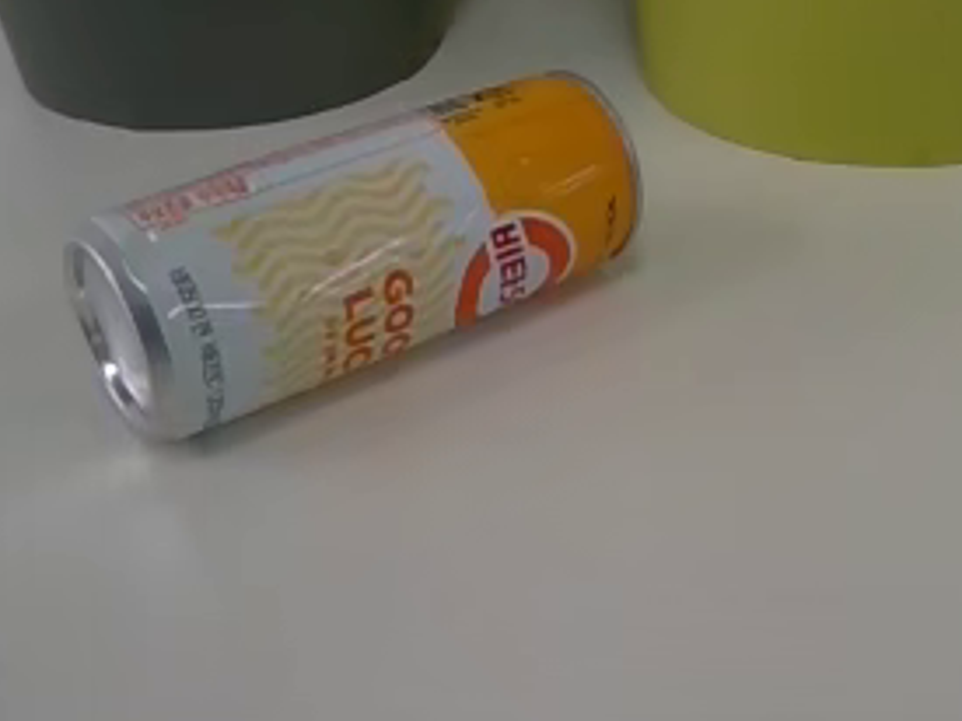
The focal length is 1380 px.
Do you know how wide the can is in inches? Just the number. -> 2.1
Looking at this picture, how long is the can in inches? Just the number. -> 5.5
